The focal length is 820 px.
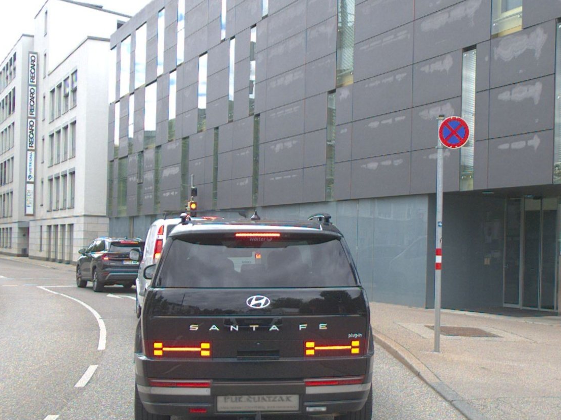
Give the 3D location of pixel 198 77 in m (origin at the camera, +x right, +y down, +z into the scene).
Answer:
(-3.53, -5.46, 35.77)

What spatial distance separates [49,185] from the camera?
6710cm

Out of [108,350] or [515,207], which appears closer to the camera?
[108,350]

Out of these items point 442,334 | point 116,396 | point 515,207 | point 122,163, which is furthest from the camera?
point 122,163

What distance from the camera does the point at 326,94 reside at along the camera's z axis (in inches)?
993

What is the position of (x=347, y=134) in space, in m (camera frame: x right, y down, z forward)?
(1.95, -2.10, 24.17)

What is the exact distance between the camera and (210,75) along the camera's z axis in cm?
3466

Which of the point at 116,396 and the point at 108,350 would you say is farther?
the point at 108,350

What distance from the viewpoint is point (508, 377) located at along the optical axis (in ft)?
30.0

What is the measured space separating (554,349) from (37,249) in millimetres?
64391

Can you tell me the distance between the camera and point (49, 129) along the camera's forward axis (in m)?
67.8

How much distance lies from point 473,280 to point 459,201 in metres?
1.98

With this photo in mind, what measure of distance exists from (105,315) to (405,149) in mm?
8920

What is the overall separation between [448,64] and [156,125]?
2333 cm

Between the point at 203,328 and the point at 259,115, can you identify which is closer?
the point at 203,328

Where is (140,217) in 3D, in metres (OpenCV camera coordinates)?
(-7.45, 0.40, 43.80)

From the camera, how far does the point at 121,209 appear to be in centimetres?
4707

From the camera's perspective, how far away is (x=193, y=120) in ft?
119

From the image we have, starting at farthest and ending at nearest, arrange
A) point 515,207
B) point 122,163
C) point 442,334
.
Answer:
point 122,163 → point 515,207 → point 442,334

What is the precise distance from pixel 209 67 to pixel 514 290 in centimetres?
1758

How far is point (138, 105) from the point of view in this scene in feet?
145

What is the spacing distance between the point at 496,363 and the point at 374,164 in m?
13.1

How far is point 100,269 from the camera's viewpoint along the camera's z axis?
2528cm
